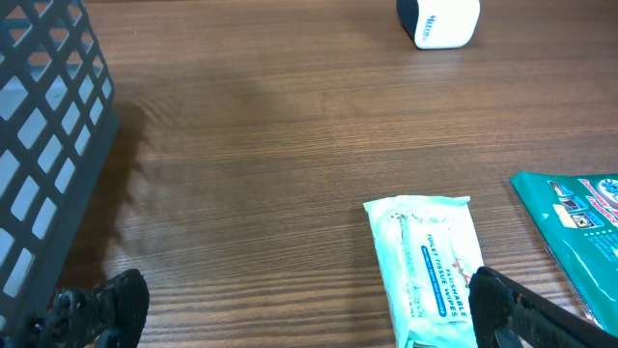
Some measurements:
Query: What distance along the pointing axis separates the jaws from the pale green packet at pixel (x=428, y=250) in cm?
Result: 10.1
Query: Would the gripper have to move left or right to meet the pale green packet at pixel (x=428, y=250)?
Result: right
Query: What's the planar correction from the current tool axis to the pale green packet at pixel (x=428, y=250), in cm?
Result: right: 8.3 / down: 7.1
